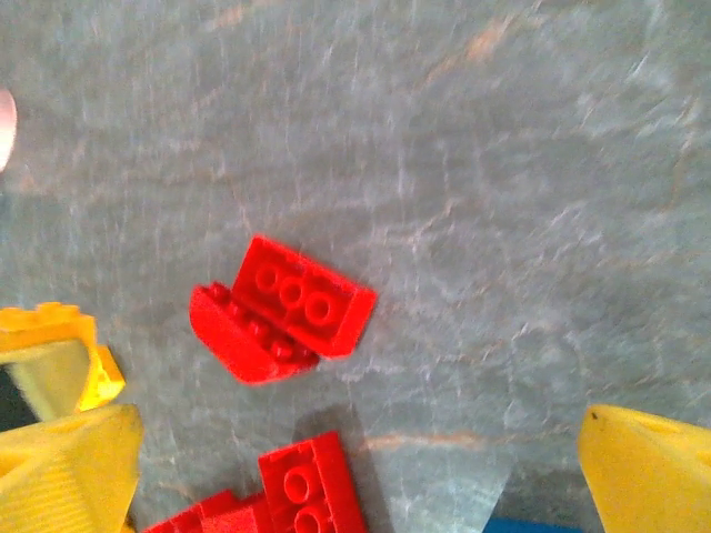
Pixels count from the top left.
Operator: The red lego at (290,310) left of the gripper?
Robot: Yes
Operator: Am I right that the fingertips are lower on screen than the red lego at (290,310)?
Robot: Yes
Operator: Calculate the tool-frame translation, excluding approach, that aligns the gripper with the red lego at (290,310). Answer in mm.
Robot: Left by 32 mm, down by 32 mm
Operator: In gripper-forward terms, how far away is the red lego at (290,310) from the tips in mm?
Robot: About 98 mm
